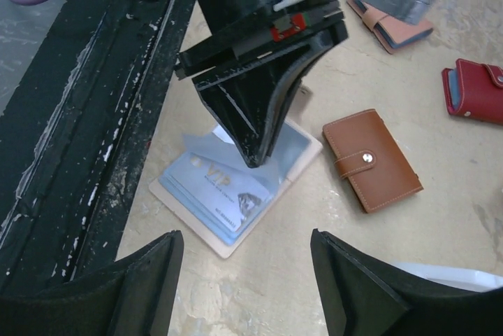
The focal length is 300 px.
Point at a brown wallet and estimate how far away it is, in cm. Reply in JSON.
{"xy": [372, 164], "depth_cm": 31.1}
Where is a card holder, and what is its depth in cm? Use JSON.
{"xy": [491, 94], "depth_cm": 36.8}
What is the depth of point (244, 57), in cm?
18.2
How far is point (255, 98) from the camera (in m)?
0.210
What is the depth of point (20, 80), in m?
0.312
